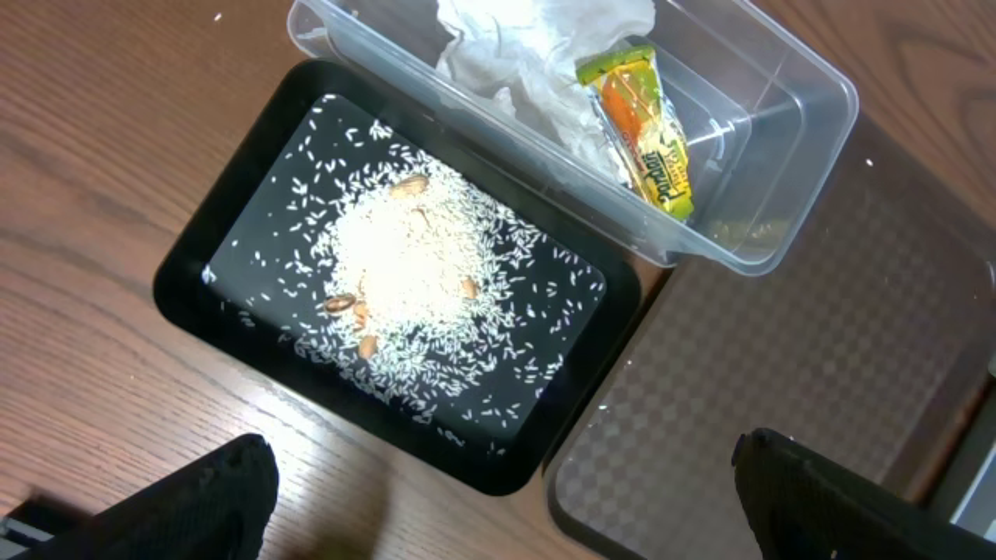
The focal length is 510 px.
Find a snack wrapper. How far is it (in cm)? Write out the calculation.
Location: (620, 78)
Opposite edges: (616, 147), (679, 124)
Size in pixels = √((679 − 616)² + (147 − 124)²) = 67 px
True size ≈ 4.7 cm
Depth = focal length × true size / size in pixels = 510 × 4.7 / 67 = 35.8 cm
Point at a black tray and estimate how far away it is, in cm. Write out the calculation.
Location: (495, 459)
Opposite edges: (224, 172), (600, 381)
Size in pixels = √((600 − 224)² + (381 − 172)²) = 430 px
True size ≈ 29.8 cm
Depth = focal length × true size / size in pixels = 510 × 29.8 / 430 = 35.3 cm
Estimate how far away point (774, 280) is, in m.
0.413
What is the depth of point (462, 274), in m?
0.364
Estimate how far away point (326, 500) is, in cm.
36.3
